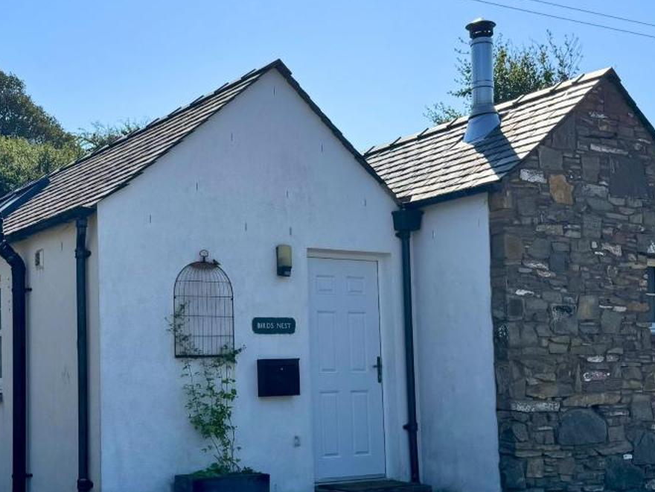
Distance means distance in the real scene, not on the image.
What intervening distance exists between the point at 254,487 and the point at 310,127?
383cm

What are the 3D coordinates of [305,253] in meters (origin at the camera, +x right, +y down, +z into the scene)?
(-0.24, 0.08, 11.17)

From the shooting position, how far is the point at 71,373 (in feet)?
33.2

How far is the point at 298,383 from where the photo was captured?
1066cm

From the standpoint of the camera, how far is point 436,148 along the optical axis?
43.5ft

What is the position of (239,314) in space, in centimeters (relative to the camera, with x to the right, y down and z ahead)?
(-88, 68, 1052)

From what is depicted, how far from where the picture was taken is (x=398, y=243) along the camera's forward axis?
39.3 ft

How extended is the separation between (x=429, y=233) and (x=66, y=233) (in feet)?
13.0

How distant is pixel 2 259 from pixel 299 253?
3336 mm

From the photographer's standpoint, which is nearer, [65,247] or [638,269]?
[65,247]

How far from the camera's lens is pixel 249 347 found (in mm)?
10530

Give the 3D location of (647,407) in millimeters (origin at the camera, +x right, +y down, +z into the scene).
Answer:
(3498, 1776, 11893)

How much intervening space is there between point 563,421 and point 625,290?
1780 millimetres

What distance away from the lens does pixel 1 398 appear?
11.6 metres

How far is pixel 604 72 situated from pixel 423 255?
288cm

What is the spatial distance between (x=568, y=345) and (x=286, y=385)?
3.03 meters

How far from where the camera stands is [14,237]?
442 inches

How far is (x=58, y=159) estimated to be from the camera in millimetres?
32593

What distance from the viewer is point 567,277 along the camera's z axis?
11504 mm
